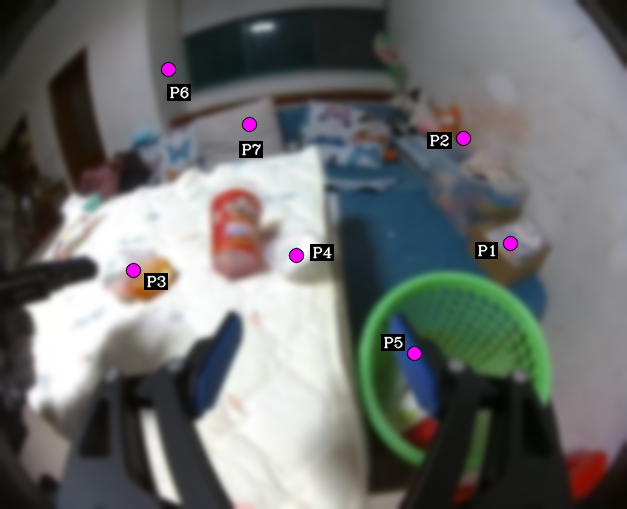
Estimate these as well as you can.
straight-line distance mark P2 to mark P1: 724 mm
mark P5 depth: 83 mm
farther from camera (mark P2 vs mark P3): mark P2
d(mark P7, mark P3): 1425 mm
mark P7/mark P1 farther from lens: mark P7
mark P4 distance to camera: 283 mm
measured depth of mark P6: 1419 mm
